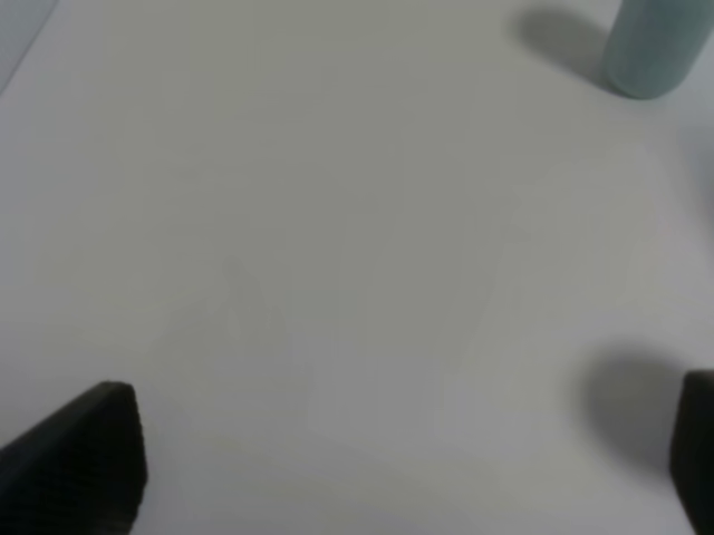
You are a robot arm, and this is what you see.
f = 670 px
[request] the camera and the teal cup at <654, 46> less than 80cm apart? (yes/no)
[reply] Yes.
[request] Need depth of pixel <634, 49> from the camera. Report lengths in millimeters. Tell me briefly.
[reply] The camera sees pixel <634, 49> at a depth of 364mm.
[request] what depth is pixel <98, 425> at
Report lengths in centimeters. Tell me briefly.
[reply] Pixel <98, 425> appears at a camera distance of 10.7cm.
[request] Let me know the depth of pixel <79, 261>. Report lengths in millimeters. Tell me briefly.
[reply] Relative to the camera, pixel <79, 261> sits at a depth of 369mm.
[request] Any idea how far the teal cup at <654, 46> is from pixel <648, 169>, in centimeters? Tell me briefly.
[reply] The direct distance between the teal cup at <654, 46> and pixel <648, 169> works out to 6.5cm.
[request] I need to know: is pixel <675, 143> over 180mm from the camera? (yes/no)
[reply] Yes.
